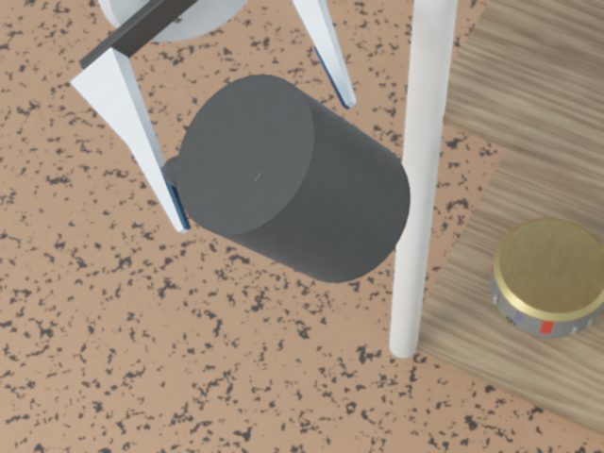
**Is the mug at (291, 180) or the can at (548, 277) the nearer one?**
mug

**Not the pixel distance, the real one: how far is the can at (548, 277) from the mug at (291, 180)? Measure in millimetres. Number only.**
435

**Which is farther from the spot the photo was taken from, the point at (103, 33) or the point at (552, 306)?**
point at (103, 33)

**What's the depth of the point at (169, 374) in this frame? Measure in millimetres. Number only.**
879

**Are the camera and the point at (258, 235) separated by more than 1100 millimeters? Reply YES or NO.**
NO.

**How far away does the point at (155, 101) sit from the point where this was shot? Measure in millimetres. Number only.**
1007

